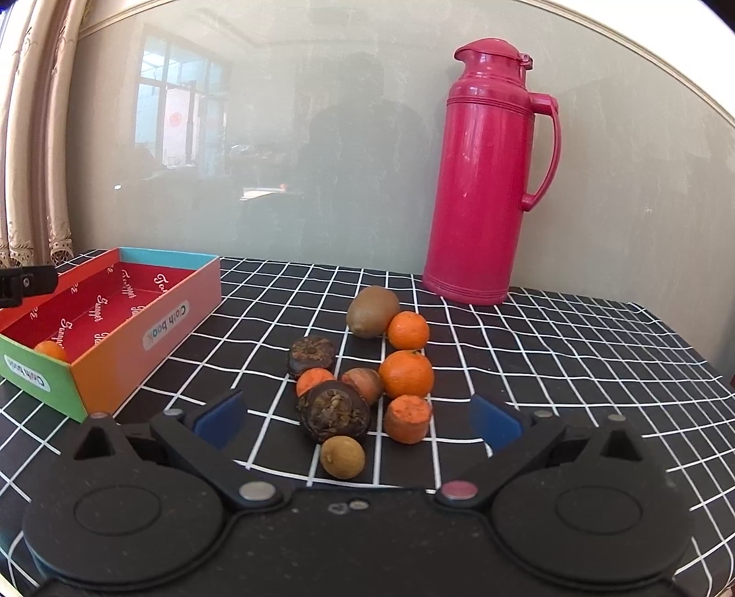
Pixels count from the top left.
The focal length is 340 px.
depth to the tall pink thermos located at (484,174)	395 millimeters.
camera-to-pixel (614,172) distance	459 millimeters.
pixel (306,242)–the black grid-pattern cloth located at (551,367) distance	422 millimeters.
further back: pixel (373,418) or the kiwi located at (372,311)	The kiwi located at (372,311).
the small longan located at (342,458) depth (from camera)	177 millimeters.
range to the box located at (115,340)	197 millimeters.
pixel (285,153) z-depth	509 millimeters.
distant one of pixel (487,304), the black grid-pattern cloth located at (551,367)	Pixel (487,304).
